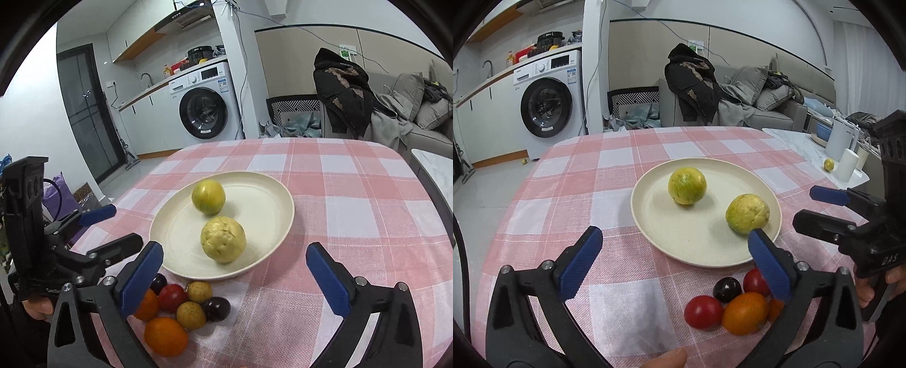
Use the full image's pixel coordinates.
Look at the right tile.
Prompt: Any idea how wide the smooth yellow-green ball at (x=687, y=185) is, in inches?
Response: 1.9

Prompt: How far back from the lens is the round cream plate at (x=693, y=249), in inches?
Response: 7.0

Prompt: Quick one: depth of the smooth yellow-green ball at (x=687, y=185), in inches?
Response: 8.2

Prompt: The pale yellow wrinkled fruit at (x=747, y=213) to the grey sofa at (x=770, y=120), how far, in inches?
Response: 54.6

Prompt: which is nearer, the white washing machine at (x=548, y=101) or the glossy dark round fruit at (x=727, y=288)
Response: glossy dark round fruit

